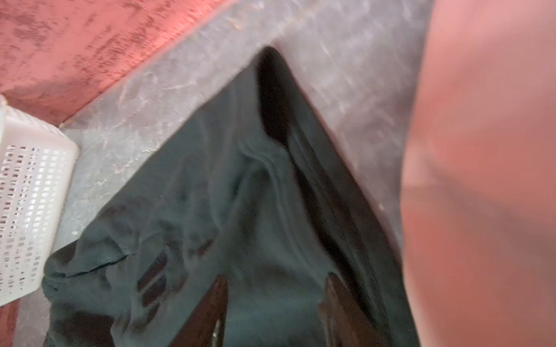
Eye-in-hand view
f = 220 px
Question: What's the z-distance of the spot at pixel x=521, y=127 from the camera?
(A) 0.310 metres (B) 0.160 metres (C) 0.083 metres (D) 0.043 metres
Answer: C

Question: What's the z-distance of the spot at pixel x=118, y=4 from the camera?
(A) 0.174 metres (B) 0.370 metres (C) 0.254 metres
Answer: C

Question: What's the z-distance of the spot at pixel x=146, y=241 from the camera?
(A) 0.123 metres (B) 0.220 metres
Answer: B

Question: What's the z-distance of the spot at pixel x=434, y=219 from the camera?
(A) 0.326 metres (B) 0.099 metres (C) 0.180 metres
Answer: B

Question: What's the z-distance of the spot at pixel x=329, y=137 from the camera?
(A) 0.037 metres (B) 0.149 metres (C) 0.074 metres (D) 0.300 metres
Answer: B

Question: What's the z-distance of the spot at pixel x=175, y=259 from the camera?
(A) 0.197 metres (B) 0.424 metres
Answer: A

